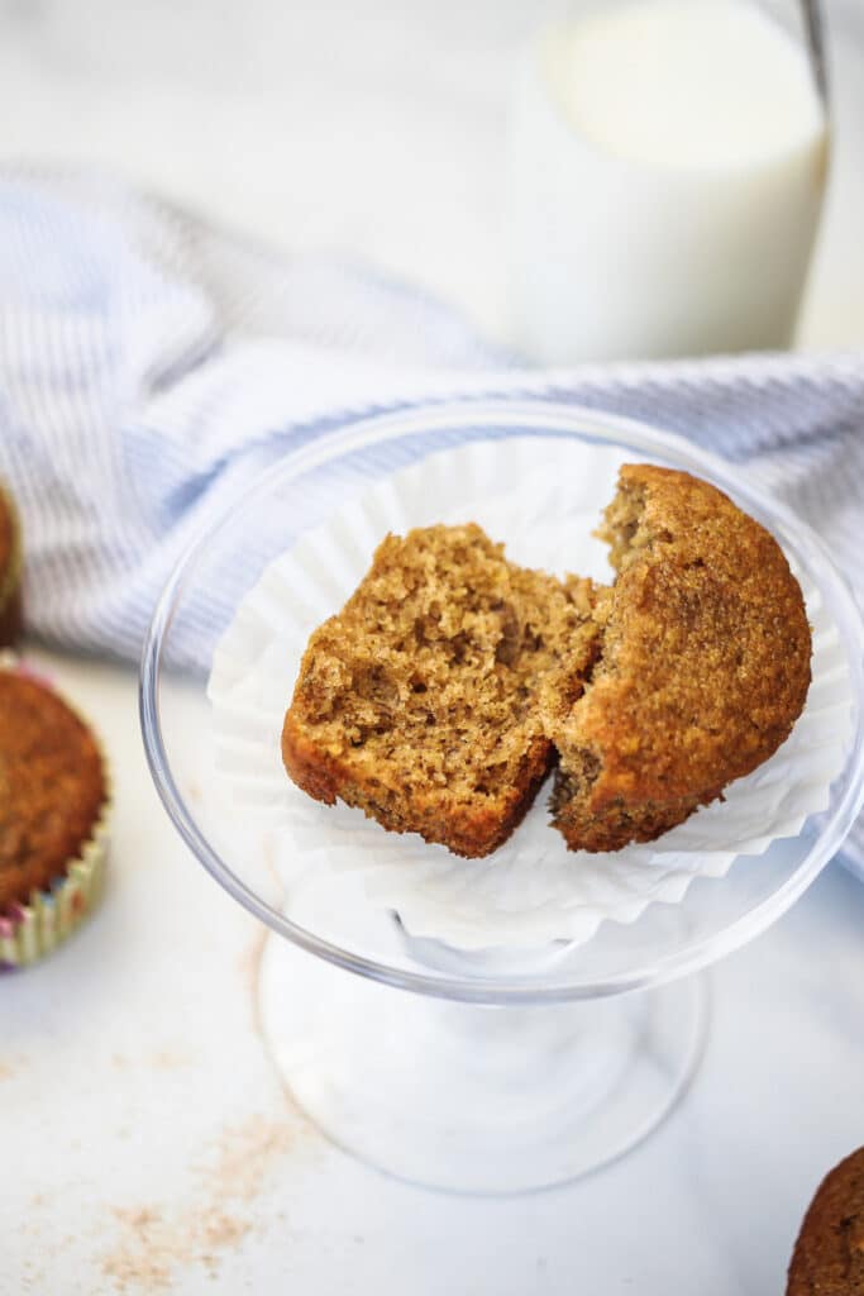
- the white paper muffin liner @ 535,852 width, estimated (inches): 4.4
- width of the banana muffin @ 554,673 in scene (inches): 2.5
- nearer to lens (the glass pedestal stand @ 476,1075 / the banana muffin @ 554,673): banana muffin
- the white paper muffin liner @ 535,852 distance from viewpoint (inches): 16.7
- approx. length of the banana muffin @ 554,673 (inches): 3.8
